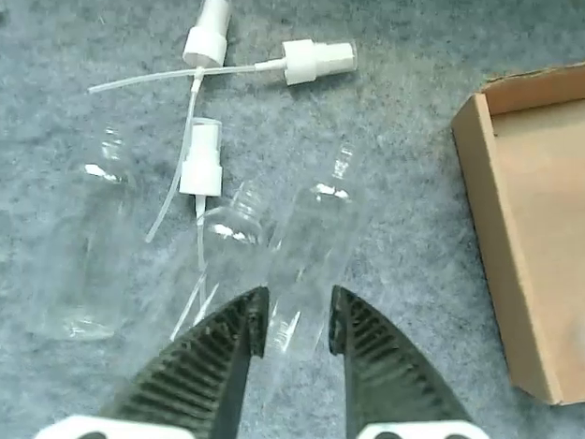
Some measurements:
Tell me how far into the scene the tops @ x=205, y=147 sits, measured from the camera.
a: 109 millimeters b: 495 millimeters c: 1053 millimeters d: 233 millimeters
d
Give the 3D distance separating the bottle @ x=314, y=231 and the tops @ x=205, y=147.
a: 76 millimeters b: 151 millimeters
a
400 millimeters — is point x=475, y=332 closer than that to the camera?
a: Yes b: No
a
Answer this for the image: the box @ x=485, y=202 closer to the camera than point x=61, y=255?
a: No b: Yes
b
Find the distance between the bottle @ x=314, y=231 and the camera.
a: 424 millimeters b: 743 millimeters c: 242 millimeters
c
